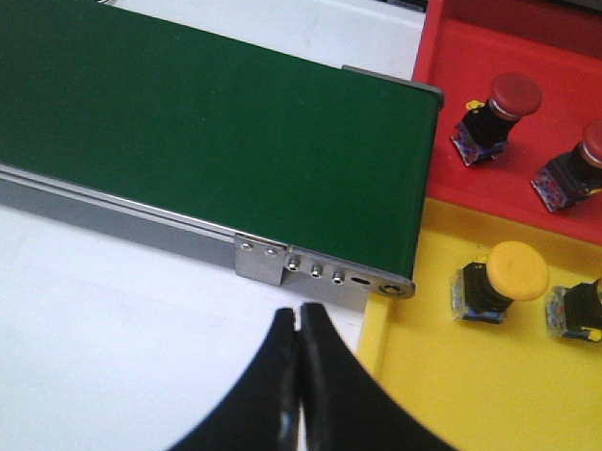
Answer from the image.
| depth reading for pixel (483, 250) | 372 millimeters. |
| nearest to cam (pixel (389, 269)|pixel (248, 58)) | Pixel (389, 269). |
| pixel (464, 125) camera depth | 391 millimeters. |
